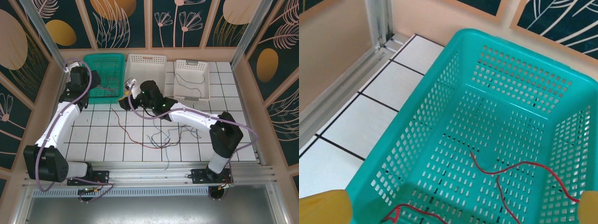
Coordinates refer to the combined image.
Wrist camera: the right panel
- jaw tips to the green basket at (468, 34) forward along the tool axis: 34.3 centimeters.
